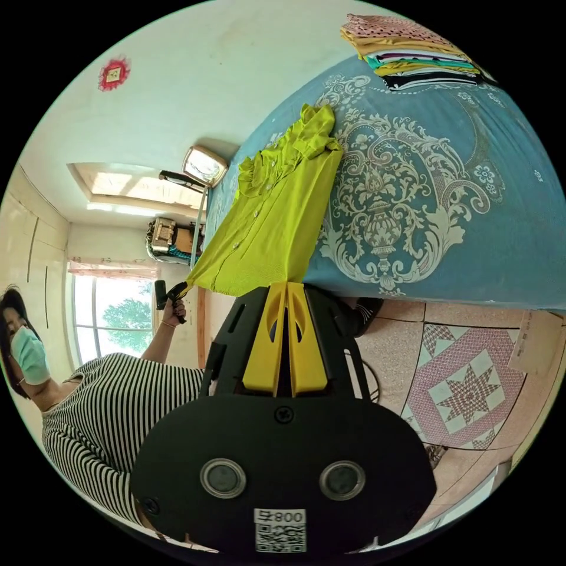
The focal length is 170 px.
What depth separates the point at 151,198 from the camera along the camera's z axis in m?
1.90

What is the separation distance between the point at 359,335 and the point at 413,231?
72.9cm

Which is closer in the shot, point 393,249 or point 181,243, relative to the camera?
point 393,249

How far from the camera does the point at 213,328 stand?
10.956 ft

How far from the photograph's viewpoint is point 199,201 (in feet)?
7.04

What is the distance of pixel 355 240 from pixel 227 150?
57.63 inches

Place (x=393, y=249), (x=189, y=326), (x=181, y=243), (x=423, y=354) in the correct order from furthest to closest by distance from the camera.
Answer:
(x=189, y=326), (x=181, y=243), (x=423, y=354), (x=393, y=249)

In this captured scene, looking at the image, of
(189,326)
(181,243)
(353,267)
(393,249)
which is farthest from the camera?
(189,326)

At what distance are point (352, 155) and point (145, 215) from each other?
11.347 feet

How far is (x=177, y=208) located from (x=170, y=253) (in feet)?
2.96

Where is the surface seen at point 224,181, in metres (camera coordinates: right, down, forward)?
(-0.537, -0.937, 1.238)

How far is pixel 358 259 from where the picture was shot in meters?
0.33

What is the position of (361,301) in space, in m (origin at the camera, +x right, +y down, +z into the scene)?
(0.423, 0.075, 0.854)

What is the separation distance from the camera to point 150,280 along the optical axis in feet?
9.84

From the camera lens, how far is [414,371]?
66.3 centimetres

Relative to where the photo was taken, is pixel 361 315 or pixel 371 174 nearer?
pixel 371 174

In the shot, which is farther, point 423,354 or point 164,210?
point 164,210

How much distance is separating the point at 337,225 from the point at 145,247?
165.43 inches

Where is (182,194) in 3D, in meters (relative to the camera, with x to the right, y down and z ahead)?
(-1.477, -1.347, 1.898)

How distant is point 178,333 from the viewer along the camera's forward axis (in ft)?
11.21

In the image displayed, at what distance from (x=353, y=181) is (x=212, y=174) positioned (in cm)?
154.0

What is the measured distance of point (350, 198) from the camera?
1.152 feet

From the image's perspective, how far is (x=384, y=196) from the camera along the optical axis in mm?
286
